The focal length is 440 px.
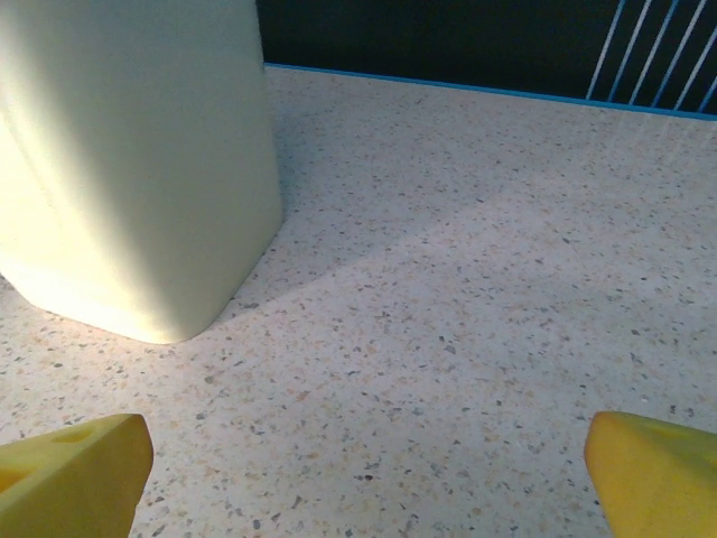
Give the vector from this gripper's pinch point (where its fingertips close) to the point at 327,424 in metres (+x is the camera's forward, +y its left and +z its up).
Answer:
(0.087, 0.015, -0.027)

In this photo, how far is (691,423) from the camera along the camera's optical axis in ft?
0.58

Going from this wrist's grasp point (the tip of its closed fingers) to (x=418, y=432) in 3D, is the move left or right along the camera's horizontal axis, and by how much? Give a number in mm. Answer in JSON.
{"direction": "right", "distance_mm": 22}

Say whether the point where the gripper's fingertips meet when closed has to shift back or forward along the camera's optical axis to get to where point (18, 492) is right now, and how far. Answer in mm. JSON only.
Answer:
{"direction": "back", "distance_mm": 32}

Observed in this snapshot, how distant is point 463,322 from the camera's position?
0.703ft

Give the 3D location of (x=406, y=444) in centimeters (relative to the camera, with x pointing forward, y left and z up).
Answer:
(17.4, -1.8, -6.8)

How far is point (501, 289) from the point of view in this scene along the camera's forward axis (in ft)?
0.75

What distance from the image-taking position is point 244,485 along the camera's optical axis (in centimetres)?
16.4

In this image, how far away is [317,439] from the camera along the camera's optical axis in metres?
0.18

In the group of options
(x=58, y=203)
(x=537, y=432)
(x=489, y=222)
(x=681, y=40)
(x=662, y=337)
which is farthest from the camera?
(x=681, y=40)

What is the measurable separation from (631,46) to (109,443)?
0.45 metres

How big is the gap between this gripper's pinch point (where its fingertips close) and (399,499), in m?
0.08

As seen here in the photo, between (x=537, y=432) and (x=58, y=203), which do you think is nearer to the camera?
(x=58, y=203)

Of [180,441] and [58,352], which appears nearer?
[180,441]

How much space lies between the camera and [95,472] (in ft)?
0.25

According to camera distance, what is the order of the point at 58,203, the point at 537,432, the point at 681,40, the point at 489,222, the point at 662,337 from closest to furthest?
1. the point at 58,203
2. the point at 537,432
3. the point at 662,337
4. the point at 489,222
5. the point at 681,40

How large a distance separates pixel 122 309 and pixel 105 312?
13mm

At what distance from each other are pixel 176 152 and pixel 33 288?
113 mm

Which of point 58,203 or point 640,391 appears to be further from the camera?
point 640,391

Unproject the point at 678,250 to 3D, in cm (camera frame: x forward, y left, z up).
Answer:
(24.7, -18.1, 1.3)

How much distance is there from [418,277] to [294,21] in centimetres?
34.4

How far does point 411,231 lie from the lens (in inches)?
10.29

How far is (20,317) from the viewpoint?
22.2 cm

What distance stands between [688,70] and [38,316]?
1.632 ft

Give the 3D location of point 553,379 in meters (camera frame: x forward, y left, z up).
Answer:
(0.192, -0.085, -0.047)

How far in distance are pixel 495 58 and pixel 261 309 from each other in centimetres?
33.4

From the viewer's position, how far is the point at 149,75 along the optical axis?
5.51 inches
